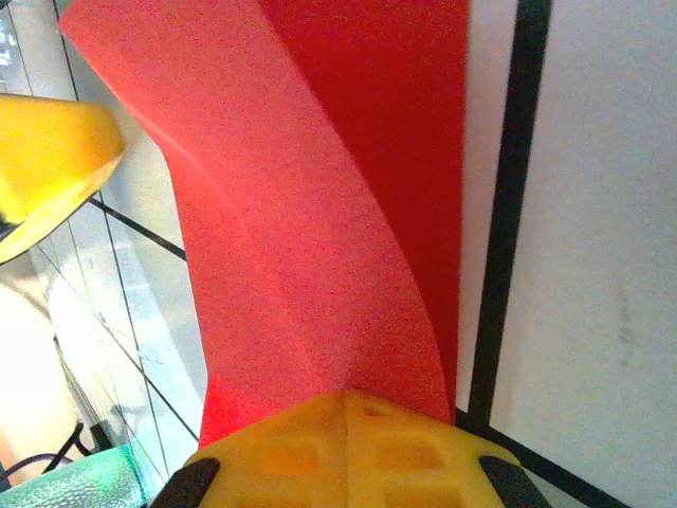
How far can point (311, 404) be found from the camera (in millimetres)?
82

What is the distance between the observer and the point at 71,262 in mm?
266

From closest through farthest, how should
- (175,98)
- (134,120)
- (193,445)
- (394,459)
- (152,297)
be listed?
(394,459) < (175,98) < (134,120) < (152,297) < (193,445)

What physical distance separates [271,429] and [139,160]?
0.092 meters

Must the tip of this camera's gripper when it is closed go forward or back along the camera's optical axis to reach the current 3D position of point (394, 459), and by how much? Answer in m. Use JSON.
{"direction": "back", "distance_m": 0.025}

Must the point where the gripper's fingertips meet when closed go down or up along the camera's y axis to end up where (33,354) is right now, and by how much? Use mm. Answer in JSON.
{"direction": "down", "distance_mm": 111}

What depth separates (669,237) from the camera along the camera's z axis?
0.035 meters

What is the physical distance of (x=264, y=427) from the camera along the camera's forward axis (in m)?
0.073

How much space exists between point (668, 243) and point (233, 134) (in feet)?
0.226

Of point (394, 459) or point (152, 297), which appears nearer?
point (394, 459)

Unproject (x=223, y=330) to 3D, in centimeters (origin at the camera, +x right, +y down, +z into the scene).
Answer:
(-3.1, 2.0, 11.3)

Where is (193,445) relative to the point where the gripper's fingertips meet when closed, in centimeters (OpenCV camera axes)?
(-7.0, 5.3, 10.1)

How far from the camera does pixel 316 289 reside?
0.078m

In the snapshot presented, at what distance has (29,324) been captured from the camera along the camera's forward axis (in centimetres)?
61.5

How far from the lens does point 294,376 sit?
0.309 feet

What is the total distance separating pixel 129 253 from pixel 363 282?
0.126 metres

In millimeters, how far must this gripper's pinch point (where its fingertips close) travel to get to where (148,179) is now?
88

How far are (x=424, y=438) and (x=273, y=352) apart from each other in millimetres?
41

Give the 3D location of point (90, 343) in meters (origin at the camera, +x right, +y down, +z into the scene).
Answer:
(-0.193, 0.066, 0.322)

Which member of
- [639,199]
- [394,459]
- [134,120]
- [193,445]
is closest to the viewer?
[639,199]

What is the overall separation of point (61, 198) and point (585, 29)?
0.140 m

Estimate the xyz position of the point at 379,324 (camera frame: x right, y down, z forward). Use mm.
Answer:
(7, 11, 69)

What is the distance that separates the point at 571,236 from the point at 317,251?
0.139 ft

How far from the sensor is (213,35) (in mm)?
74

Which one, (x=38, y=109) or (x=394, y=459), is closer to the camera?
(x=394, y=459)

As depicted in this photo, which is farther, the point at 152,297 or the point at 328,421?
the point at 152,297

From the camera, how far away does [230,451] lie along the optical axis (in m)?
0.066
